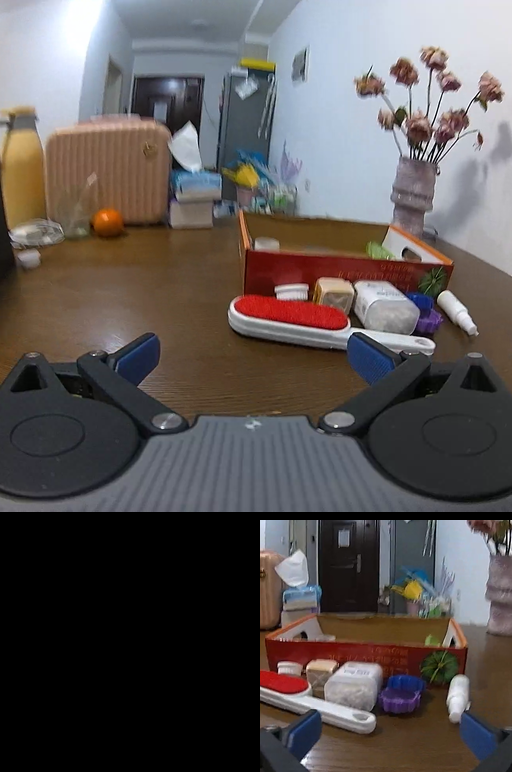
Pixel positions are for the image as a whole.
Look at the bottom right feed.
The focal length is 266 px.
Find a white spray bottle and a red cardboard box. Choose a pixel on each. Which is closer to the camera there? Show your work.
White spray bottle: at (457, 692), depth ~ 33.6 cm
Red cardboard box: at (369, 656), depth ~ 39.1 cm
Depths: 33.6 < 39.1
Closer to the camera: white spray bottle
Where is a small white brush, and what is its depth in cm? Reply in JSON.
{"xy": [289, 668], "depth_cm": 38.1}
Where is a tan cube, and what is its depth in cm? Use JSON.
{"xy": [319, 670], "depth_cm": 37.4}
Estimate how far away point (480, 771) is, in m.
0.07
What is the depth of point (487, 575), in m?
1.46
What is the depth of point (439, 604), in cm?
220.8
